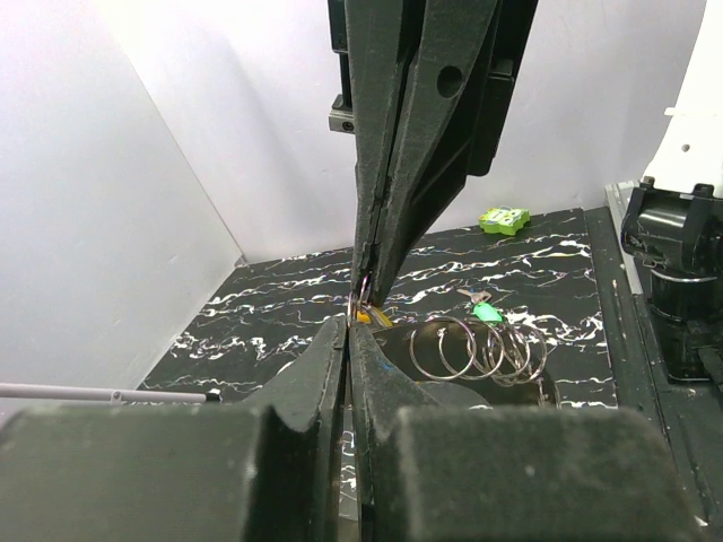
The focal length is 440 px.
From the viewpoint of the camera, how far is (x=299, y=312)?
743 millimetres

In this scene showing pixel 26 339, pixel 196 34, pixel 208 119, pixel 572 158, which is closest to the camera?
pixel 26 339

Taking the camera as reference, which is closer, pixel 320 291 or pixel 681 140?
pixel 681 140

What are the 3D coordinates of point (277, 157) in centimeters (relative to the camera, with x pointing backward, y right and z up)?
(-83.0, -14.2, 22.0)

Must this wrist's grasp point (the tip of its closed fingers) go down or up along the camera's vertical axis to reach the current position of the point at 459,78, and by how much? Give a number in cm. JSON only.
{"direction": "up", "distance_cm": 8.1}

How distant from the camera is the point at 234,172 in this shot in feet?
2.90

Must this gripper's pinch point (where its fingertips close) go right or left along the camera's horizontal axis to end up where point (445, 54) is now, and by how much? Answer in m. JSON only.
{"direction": "right", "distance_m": 0.030}

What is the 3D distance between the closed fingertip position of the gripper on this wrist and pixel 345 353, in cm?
3.0

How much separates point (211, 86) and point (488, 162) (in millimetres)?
724

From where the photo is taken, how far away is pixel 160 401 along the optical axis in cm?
55.6

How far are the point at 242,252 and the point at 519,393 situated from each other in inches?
36.32

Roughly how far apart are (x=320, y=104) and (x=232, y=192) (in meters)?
0.29

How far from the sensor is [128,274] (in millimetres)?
761

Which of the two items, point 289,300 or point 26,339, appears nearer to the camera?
point 26,339

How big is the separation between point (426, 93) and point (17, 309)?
680mm

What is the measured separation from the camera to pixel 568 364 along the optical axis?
1.523 ft

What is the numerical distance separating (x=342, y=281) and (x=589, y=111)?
455 millimetres

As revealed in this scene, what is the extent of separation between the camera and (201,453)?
32mm

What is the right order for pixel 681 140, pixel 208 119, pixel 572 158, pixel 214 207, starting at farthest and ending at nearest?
1. pixel 214 207
2. pixel 208 119
3. pixel 572 158
4. pixel 681 140

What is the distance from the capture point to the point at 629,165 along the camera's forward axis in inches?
25.60

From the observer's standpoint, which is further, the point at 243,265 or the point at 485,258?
the point at 243,265

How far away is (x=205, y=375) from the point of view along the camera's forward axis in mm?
700

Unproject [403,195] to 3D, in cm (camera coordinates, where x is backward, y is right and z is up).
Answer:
(-15.2, 1.7, 2.7)

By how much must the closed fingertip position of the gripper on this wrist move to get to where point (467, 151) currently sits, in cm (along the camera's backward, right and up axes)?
(-3.2, 4.9, 6.9)

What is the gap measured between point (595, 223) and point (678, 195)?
0.924 feet

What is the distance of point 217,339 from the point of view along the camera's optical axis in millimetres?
774

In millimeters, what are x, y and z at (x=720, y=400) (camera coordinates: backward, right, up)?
(-380, 319, -109)
